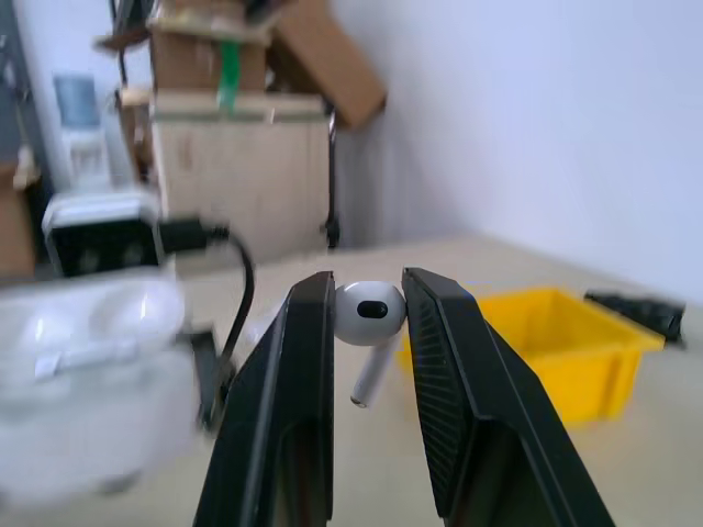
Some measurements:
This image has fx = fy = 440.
Question: How far off is the open case at (93, 372) from whoever took this picture in inches? Round it. Answer in JSON.
Answer: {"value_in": 4}

Question: Is the point at (359, 332) further back in the scene than the point at (607, 408)? Answer in JSON.
Answer: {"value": false}

Question: camera to the point at (424, 300) distance pls
Report lengths in inches. Round it. Answer in JSON.
Answer: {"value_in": 3}

Question: I need to know which of the point at (501, 358) and the point at (374, 328) is farther from the camera. Answer in JSON.
Answer: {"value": "point at (374, 328)"}

Question: Straight-line distance, the open case at (93, 372) to the point at (424, 300) in inches? Round it. Answer in JSON.
Answer: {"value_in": 3}

